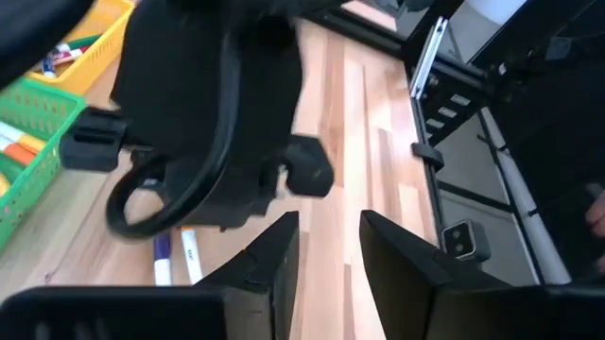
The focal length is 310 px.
the green tray near x=41, y=109 gripper-relative location (cm; count right and up and forward as positive): (-24.5, +1.7, +17.5)
